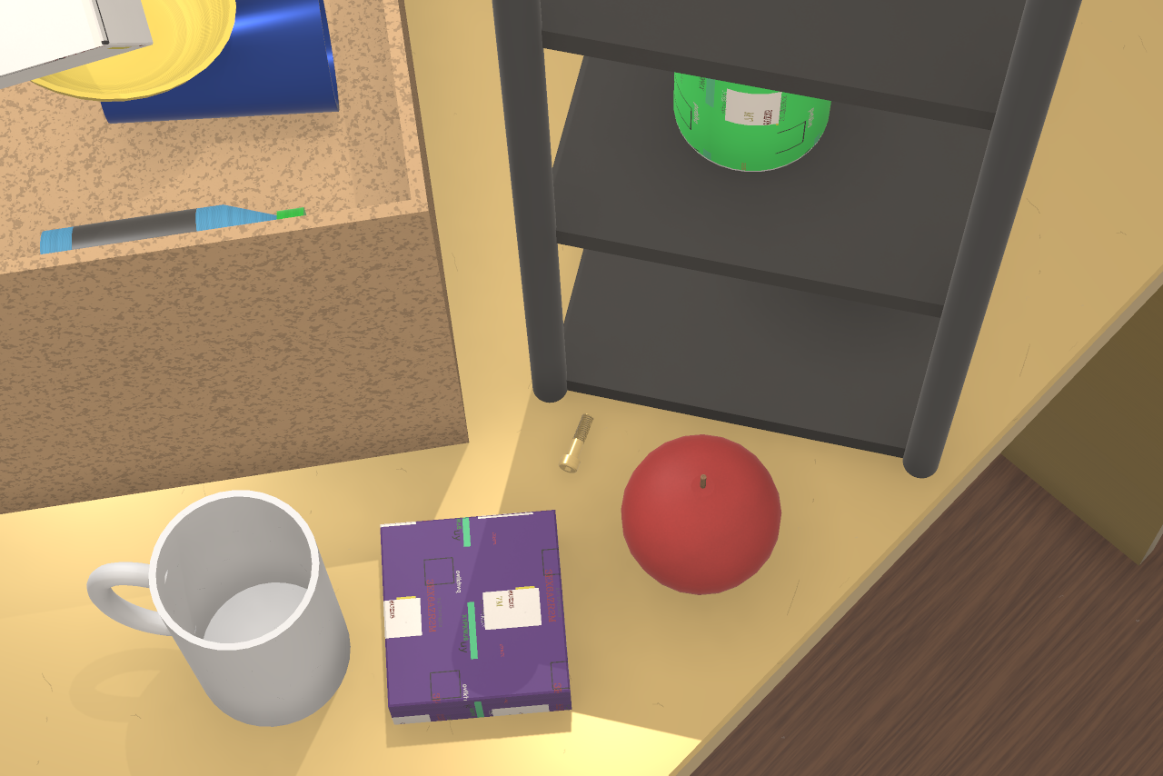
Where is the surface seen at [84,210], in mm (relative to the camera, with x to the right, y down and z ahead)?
(-249, -89, 1099)

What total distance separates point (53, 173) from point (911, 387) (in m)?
0.442

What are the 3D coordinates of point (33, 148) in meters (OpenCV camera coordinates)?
(-0.278, -0.121, 1.115)

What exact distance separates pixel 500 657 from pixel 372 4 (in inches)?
14.72

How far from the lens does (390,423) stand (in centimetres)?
101.0

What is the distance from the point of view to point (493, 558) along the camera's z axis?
3.239ft

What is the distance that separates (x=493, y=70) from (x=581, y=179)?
0.746 ft

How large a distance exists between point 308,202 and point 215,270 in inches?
9.57

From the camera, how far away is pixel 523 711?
3.222 feet

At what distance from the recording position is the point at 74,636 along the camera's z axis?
1.006 m

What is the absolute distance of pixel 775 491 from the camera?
97.8 centimetres

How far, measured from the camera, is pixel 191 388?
37.29 inches

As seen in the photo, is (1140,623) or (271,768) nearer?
(271,768)

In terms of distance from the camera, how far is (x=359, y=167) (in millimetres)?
1106

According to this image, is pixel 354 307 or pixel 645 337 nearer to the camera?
pixel 354 307

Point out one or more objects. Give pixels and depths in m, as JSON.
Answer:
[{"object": "bolt", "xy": [576, 445], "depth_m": 1.033}, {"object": "mug", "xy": [240, 596], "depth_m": 1.008}]

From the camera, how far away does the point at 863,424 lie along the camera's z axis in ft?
3.378
